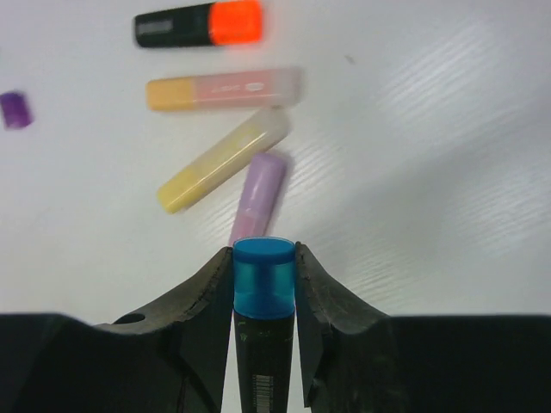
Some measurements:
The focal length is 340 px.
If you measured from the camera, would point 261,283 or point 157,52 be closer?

Point 261,283 is closer.

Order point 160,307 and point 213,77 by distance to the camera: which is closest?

Point 160,307 sits closer.

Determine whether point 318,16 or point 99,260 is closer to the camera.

Point 318,16 sits closer.

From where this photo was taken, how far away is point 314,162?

About 23.5 cm from the camera.

